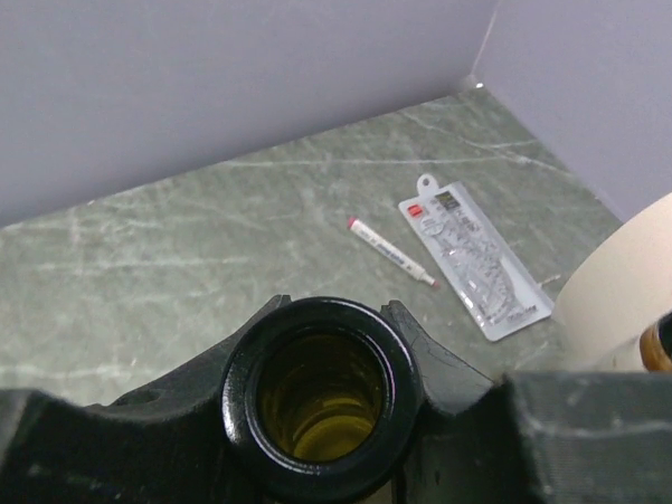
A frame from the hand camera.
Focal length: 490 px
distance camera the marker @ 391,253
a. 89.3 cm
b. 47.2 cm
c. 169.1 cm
b.
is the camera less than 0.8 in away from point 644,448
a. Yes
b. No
b.
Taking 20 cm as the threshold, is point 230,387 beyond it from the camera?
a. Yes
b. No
b.
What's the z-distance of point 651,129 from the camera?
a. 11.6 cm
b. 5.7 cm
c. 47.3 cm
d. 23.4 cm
c.
